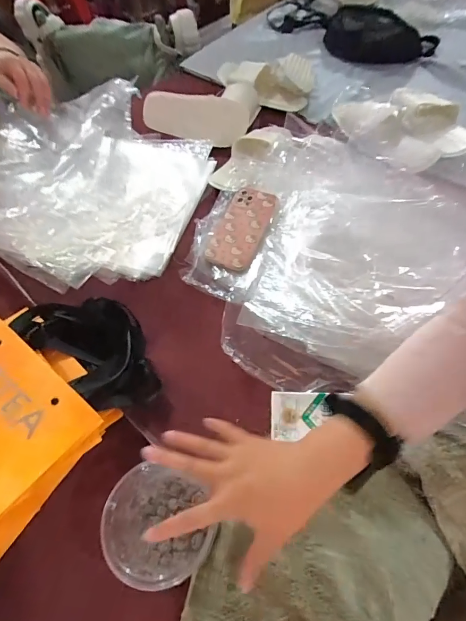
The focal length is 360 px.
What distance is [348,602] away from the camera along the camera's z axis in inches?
15.13

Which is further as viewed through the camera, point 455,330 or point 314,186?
point 314,186

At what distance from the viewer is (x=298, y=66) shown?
0.88 meters

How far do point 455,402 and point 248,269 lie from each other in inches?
14.29

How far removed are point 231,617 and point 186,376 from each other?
10.63 inches

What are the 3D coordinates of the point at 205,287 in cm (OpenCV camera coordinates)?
(-4.4, -3.7, 59.5)

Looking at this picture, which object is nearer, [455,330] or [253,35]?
[455,330]

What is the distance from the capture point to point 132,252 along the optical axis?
1.972ft

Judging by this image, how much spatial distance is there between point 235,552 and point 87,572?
0.664ft

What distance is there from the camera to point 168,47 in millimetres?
1059

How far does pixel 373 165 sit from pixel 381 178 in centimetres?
3.6

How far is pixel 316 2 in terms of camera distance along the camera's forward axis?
1.01 metres

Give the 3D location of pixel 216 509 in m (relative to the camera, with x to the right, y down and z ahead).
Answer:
(-0.014, 0.171, 0.314)

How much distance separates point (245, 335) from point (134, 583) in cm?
30.7

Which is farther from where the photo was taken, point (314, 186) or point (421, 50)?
point (421, 50)

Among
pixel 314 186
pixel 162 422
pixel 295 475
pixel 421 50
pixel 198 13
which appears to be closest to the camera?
pixel 295 475

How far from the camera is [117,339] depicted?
0.52m

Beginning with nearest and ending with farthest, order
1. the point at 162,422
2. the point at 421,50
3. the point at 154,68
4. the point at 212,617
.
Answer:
the point at 212,617, the point at 162,422, the point at 421,50, the point at 154,68

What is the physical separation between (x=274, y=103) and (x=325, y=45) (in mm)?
287

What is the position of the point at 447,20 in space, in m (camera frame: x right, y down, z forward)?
(0.557, -0.749, 0.918)

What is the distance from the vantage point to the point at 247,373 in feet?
1.67

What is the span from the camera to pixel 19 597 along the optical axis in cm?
42.7

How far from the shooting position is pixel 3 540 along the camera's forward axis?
0.41 metres
